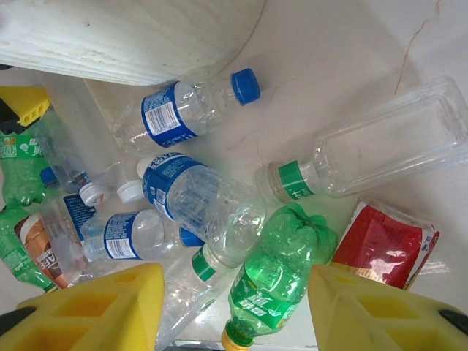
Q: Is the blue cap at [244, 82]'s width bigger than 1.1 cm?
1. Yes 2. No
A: 1. Yes
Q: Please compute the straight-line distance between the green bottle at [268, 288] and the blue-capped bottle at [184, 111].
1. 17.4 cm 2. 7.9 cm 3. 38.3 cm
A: 1. 17.4 cm
